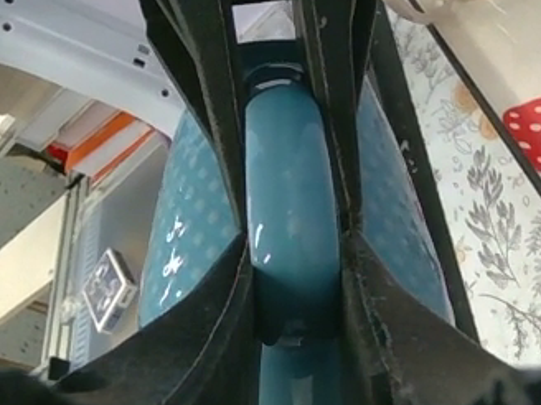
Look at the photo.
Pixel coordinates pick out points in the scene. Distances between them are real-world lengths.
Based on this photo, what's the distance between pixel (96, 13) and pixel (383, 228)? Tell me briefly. Around 15.0 inches.
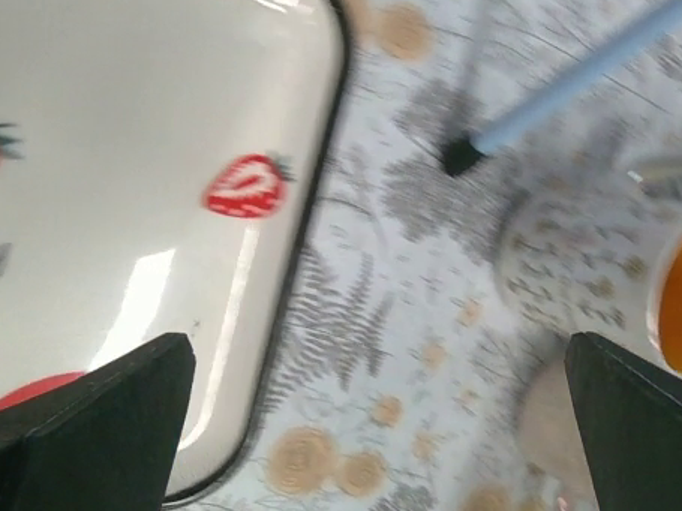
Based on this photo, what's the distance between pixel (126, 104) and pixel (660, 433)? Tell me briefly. Around 10.0 inches.
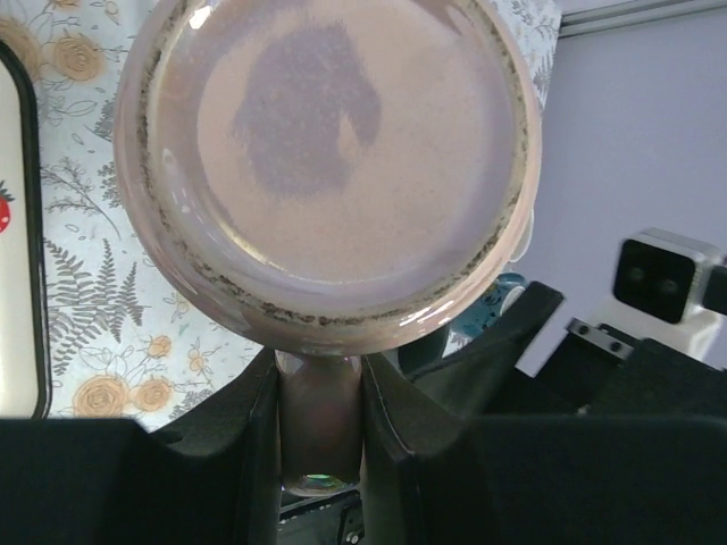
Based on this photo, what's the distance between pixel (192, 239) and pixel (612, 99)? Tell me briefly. Around 34.9 inches.
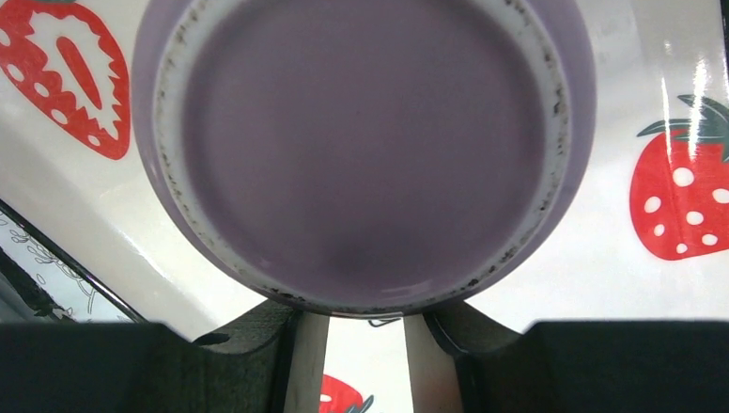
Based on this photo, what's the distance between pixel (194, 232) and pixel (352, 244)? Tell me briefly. Around 1.4 inches.
